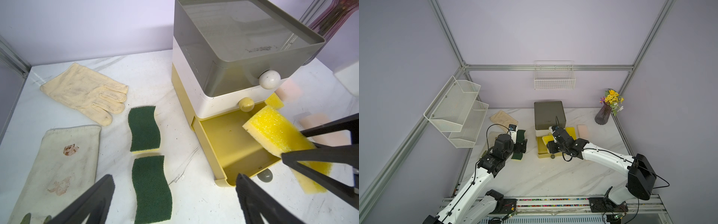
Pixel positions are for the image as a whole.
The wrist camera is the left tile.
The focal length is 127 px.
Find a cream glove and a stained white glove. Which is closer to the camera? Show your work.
Cream glove: pixel (83, 92), depth ≈ 37.6 cm
Stained white glove: pixel (58, 161), depth ≈ 28.3 cm
Compare the depths: 28.3 < 37.6
Answer: stained white glove
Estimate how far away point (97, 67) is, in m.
0.443
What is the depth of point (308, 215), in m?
0.266
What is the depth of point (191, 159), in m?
0.308
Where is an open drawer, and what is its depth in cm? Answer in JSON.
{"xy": [223, 139], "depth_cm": 33.4}
